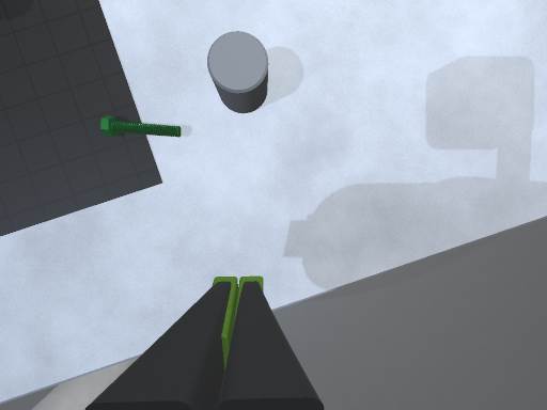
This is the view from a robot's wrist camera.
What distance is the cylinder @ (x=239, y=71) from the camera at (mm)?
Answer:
116
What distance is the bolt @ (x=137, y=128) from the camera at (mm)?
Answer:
138
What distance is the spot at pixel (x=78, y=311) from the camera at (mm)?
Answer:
148
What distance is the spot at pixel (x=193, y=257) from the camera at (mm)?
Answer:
149
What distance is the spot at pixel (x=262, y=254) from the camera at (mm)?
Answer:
150
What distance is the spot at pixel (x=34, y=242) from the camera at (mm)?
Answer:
146
